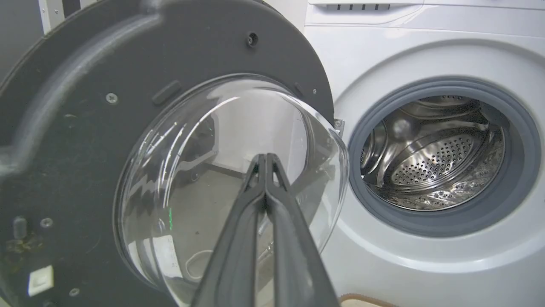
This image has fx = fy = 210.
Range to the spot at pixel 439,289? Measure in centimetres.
Around 45.5 cm.
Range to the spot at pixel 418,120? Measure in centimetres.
Around 70.2 cm.
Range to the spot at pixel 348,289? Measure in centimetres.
Around 55.6 cm.
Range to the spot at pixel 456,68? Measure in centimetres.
Around 34.9 cm.
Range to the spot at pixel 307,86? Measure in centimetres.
Around 30.8 cm.
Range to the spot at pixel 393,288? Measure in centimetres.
Around 50.3 cm.
